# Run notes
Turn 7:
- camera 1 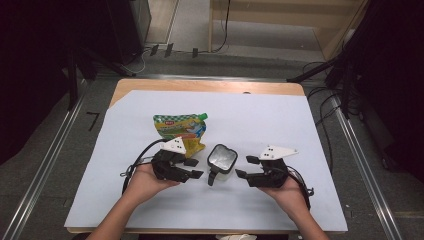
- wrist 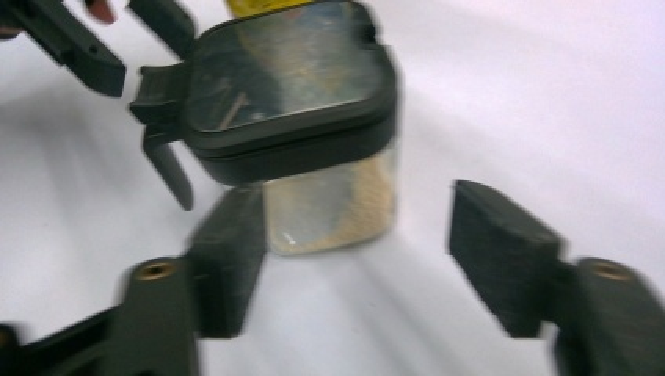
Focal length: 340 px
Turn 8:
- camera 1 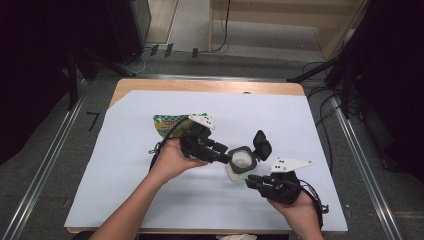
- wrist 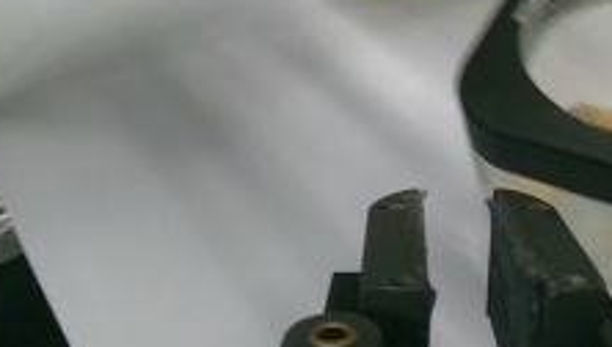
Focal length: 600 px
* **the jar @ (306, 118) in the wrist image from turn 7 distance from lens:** 4.1 inches
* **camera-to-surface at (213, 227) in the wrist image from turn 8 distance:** 9.7 inches
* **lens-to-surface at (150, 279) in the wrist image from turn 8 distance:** 9.6 inches
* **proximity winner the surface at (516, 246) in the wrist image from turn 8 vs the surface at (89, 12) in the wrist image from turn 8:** The surface at (516, 246) in the wrist image from turn 8
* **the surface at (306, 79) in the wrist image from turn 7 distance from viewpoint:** 4.4 inches
